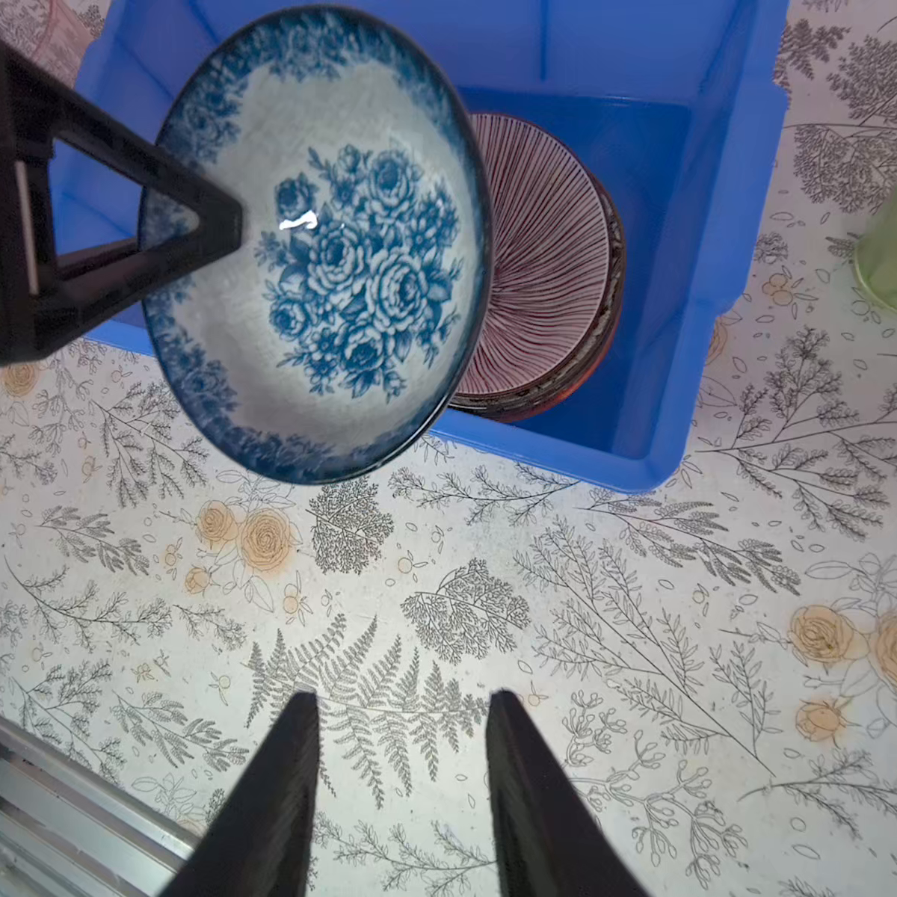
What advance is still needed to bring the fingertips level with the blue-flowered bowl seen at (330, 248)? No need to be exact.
The blue-flowered bowl seen at (330, 248): 0.13 meters.
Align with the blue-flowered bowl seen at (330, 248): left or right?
Hmm, left.
